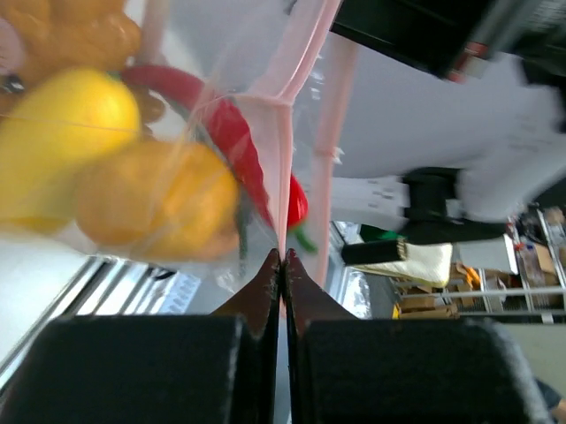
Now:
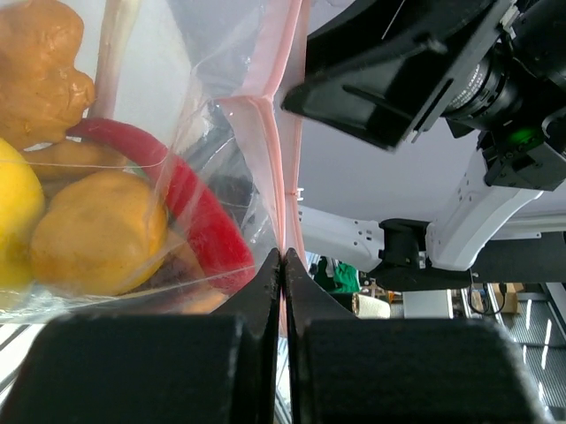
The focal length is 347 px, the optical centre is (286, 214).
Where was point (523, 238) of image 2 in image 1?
out of view
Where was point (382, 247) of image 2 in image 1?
[407, 204]
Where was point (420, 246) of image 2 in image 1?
[451, 197]
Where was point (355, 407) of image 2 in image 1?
on the gripper
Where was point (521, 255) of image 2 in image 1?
out of view
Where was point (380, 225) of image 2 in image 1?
[404, 180]
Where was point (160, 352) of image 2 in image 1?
on the gripper
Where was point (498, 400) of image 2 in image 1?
on the gripper
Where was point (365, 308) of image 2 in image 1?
[415, 251]
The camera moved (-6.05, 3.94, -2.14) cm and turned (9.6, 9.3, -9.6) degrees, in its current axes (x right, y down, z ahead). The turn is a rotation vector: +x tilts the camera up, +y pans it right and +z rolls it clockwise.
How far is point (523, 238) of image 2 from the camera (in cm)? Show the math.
In image 1: out of view, so can't triangulate
Estimated depth: about 80.5 cm
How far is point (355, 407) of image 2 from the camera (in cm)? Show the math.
In image 1: it moves with the camera, so can't triangulate
Estimated depth: about 3.0 cm
